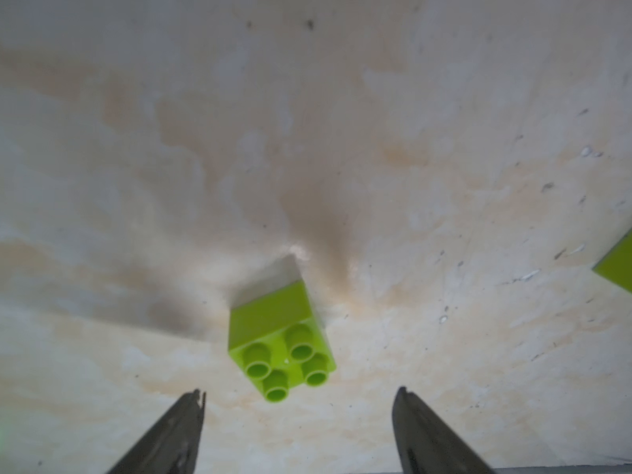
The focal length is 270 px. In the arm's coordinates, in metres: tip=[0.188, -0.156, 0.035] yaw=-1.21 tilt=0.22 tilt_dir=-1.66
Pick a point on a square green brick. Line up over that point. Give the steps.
Square green brick: at (280, 348)
Going straight down, the gripper lands at: (288, 387)
Error right in the picture ≈ -0.002 m
Error up in the picture ≈ 0.017 m
Picture right, in the arm's axes = (cos(yaw), sin(yaw)) = (cos(-1.21), sin(-1.21)) = (0.353, -0.936)
Picture up, in the arm's axes = (-sin(yaw), cos(yaw)) = (0.936, 0.353)
Move = error right × picture right + error up × picture up = -0.002 × (0.353, -0.936) + 0.017 × (0.936, 0.353) = (0.015, 0.008) m
Target = tip + move = (0.188, -0.156) + (0.015, 0.008) = (0.203, -0.148) m
Distance to move = √(0.015² + 0.008²) = 0.017 m
Lined up already (within 0.02 m)? 0.017 < 0.02, so yes
